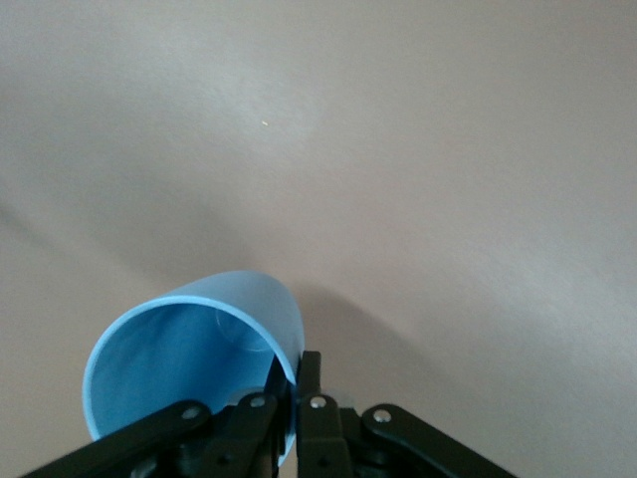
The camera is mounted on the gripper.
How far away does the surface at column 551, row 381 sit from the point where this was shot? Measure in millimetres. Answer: 295 millimetres
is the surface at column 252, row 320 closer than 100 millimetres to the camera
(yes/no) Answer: no
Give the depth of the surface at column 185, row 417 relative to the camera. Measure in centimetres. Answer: 10.9 centimetres
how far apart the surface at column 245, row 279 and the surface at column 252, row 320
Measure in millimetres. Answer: 52 millimetres
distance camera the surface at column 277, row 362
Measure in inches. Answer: 5.8 inches
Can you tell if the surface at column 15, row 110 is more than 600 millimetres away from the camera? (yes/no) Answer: no
